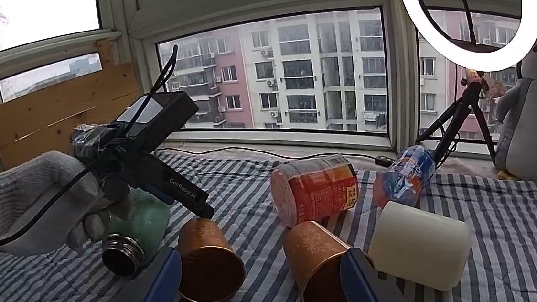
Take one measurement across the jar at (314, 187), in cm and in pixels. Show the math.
Physical size ≈ 7.8 cm
Endpoints: (307, 159), (322, 219)
Size in the image = √((322 − 307)² + (219 − 159)²) = 62 px
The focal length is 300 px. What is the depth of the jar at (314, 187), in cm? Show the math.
Distance = focal length × physical size / size in the image = 300 × 7.8 / 62 = 37.7 cm
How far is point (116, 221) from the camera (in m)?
0.33
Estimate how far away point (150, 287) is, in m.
0.09
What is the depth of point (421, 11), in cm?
38.8
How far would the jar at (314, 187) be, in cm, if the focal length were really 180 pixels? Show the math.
Distance = focal length × physical size / size in the image = 180 × 7.8 / 62 = 22.6 cm
